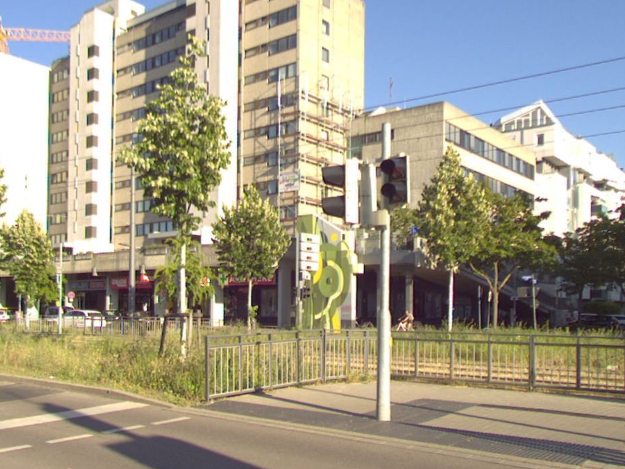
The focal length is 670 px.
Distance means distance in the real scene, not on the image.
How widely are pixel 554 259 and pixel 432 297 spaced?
21.4 m

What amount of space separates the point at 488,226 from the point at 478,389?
11.6 meters

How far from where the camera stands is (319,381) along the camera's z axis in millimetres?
11225

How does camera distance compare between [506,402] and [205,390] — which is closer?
[205,390]

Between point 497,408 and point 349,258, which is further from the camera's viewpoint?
point 349,258

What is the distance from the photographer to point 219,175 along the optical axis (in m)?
12.7

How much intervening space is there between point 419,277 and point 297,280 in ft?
32.9

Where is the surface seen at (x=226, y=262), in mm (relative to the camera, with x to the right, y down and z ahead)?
(-3597, 1111, 27601)

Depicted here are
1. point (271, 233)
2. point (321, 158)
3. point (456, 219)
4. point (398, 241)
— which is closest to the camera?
point (456, 219)

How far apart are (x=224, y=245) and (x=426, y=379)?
13818 millimetres

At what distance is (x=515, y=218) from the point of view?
4615 centimetres

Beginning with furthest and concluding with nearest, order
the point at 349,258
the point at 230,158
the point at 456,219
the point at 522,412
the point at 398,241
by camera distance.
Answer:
the point at 398,241
the point at 349,258
the point at 456,219
the point at 230,158
the point at 522,412

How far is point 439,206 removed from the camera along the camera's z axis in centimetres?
6502

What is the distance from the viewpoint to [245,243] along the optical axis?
91.5 feet

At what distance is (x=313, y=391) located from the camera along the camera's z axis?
414 inches

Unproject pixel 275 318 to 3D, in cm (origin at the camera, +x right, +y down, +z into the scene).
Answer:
(-323, 713, 5839)

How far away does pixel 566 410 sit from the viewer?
352 inches

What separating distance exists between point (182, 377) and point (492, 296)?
36.9 meters

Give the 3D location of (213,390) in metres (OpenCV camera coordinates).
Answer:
(-1.45, 2.21, 9.62)

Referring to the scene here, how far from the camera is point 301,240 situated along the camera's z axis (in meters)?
41.7

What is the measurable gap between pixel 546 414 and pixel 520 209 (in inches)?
1534

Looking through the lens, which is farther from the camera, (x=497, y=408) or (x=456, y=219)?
(x=456, y=219)

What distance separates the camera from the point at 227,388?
9555 millimetres
